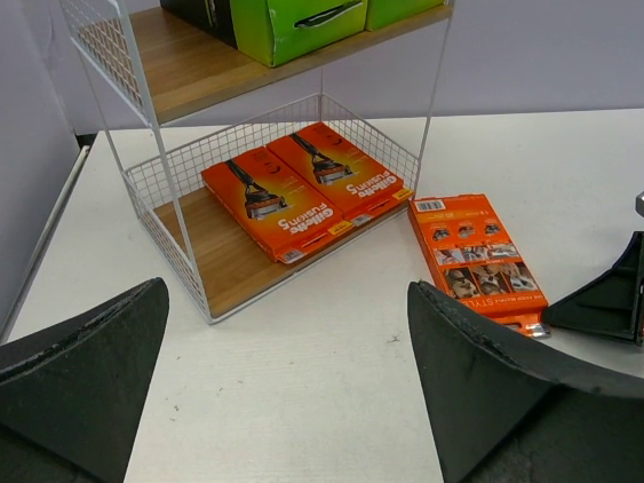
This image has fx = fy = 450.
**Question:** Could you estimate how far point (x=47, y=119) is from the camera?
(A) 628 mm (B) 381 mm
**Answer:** (A)

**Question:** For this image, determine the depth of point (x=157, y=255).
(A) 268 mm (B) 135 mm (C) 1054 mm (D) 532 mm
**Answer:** (D)

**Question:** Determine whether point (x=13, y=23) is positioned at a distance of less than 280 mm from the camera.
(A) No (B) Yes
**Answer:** (A)

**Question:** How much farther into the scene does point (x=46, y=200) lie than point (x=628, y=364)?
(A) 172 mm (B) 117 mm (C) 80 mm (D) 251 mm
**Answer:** (A)

